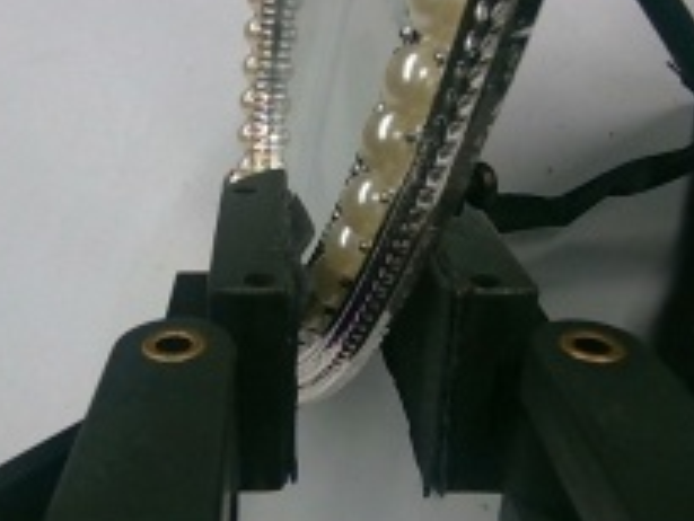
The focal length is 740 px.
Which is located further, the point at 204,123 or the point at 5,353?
the point at 204,123

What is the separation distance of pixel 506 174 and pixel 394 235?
0.107 m

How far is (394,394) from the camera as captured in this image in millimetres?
157

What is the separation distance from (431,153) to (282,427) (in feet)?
0.119

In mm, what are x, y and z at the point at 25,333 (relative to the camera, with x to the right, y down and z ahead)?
(-83, 19, 184)

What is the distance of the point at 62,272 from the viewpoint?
19.5cm

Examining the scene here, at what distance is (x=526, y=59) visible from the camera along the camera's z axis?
8.36 inches

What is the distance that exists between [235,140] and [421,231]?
0.138 m

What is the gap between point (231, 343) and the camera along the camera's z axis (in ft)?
0.257

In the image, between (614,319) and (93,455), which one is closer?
(93,455)

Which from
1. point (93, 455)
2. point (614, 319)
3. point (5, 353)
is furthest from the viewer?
point (5, 353)

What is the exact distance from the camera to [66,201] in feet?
0.694

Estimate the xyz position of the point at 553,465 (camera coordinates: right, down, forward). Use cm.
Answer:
(2.2, 2.2, 8.0)

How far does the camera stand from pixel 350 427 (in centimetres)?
15.4

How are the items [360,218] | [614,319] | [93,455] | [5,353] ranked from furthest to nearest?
[5,353] → [614,319] → [360,218] → [93,455]

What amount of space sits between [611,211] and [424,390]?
0.102 m

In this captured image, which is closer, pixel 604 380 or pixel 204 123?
pixel 604 380

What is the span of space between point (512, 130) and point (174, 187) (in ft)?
0.308

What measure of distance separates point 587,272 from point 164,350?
0.375 feet

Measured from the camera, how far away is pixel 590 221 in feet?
0.574

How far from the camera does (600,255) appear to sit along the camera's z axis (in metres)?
0.169

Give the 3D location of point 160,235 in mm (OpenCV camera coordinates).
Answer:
(-51, -7, 196)

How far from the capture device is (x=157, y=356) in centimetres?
7.6
